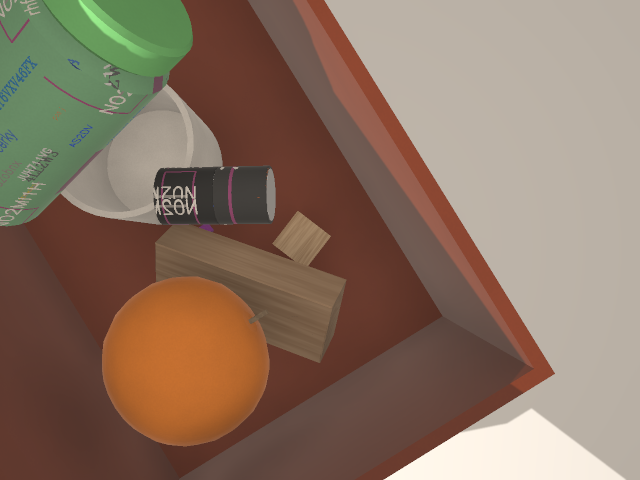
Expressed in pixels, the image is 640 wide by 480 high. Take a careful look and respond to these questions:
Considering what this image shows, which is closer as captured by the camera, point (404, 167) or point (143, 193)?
point (404, 167)

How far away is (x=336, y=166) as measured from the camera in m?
0.39

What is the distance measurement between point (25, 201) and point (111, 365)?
3.25 inches

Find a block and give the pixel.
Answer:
(260, 285)

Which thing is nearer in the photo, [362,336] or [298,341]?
[298,341]

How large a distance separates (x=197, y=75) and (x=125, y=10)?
0.595 ft

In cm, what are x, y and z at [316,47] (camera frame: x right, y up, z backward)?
(-0.1, 7.9, -26.1)

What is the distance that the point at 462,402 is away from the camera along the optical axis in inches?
9.16

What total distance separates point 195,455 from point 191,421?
11.9 centimetres

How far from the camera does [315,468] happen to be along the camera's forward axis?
0.26 meters

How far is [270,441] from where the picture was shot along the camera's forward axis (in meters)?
0.34

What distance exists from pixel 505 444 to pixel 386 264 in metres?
0.13

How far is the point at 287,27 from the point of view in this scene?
0.996 ft

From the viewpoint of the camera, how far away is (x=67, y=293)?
39.0cm

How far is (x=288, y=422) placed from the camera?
1.187ft

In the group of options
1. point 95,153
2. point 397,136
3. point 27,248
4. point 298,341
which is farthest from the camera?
point 27,248

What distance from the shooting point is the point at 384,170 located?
0.915 feet

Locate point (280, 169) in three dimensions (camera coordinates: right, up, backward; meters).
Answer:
(-0.024, 0.043, -0.391)
